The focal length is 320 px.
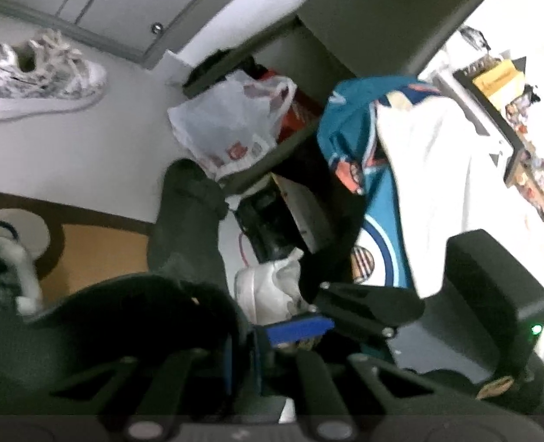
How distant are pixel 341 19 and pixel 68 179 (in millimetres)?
599

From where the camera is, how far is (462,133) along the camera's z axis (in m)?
0.37

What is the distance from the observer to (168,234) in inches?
16.10

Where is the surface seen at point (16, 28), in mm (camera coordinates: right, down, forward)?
(-497, -423, 410)

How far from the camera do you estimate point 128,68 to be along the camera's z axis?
658 mm

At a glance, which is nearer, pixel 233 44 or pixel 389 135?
pixel 389 135

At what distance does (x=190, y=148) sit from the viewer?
651 mm

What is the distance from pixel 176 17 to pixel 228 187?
17.43 inches

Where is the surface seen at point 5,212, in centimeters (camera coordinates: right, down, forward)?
(-29.9, -2.0, 27.4)

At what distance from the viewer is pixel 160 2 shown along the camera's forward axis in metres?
0.58

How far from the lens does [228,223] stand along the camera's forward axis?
0.63 metres

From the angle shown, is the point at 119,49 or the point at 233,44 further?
the point at 233,44

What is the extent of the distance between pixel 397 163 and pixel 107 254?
0.38 metres

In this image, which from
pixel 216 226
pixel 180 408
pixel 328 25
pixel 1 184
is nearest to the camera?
pixel 180 408

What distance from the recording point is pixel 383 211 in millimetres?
381

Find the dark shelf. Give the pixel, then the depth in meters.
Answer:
(286,153), 0.590 meters

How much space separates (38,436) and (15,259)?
0.19 m

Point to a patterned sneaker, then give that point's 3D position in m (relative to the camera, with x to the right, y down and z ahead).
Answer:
[34,79], at (-0.306, -0.203, 0.314)

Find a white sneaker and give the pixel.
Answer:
(269,292)

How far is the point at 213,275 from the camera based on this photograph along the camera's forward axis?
430mm
